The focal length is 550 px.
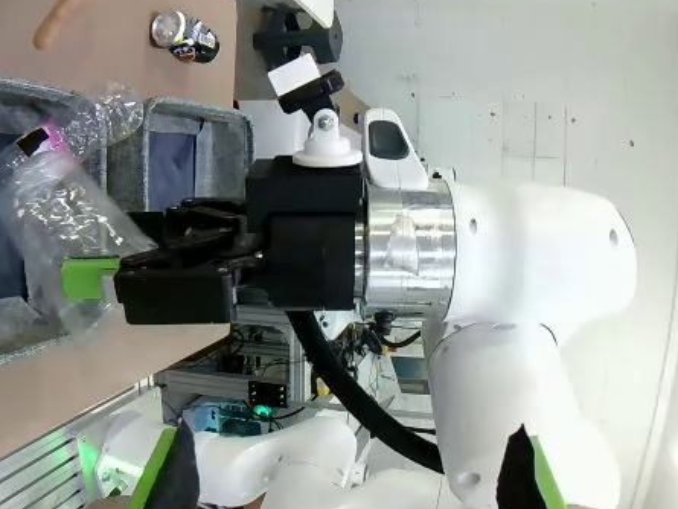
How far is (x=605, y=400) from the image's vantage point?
311.4 cm

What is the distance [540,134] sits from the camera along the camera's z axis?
310.3cm

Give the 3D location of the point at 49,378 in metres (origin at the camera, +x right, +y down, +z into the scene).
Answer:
(-0.309, 0.128, 0.525)

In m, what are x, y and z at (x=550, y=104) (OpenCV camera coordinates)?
(1.254, -0.908, 3.059)

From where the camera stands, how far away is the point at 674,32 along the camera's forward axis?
2720mm

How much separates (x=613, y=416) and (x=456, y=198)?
3.43 m

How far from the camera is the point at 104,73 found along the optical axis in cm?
58.6

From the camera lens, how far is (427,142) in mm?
3339

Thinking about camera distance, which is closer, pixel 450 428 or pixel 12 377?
pixel 450 428

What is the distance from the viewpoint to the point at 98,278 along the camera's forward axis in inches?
11.14

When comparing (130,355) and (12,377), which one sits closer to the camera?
(12,377)

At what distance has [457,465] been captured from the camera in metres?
0.29

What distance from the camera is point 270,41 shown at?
314.0cm

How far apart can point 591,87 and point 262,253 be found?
3.23 metres

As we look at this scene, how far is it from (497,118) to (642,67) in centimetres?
96.6

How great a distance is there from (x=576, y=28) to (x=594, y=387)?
7.202 feet

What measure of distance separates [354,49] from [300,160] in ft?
11.06

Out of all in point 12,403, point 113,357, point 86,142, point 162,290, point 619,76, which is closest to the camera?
point 162,290

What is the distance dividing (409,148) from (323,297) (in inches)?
4.03

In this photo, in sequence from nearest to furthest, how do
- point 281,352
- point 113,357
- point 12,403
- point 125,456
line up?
1. point 12,403
2. point 113,357
3. point 125,456
4. point 281,352

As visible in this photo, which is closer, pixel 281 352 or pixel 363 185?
pixel 363 185

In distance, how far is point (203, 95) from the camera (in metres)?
0.82

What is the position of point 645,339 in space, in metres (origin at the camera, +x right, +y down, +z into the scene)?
(1.869, 0.477, 2.993)
